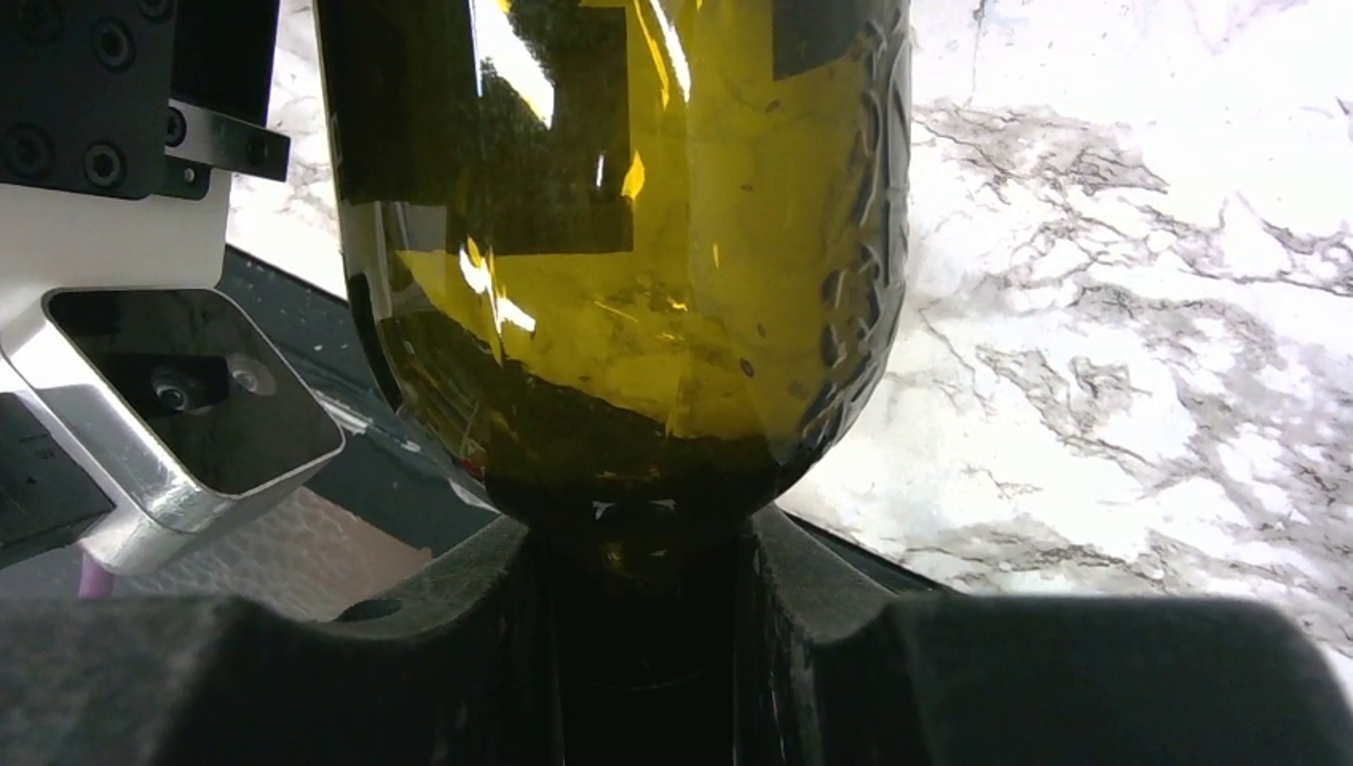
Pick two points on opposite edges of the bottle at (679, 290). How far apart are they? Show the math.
Real size ≈ 7.7 cm
Edges: (350, 290), (903, 290)
Size in pixels = 903 - 350 = 553 px
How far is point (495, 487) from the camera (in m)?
0.093
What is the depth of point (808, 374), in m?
0.091
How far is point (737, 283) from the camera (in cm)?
8.3
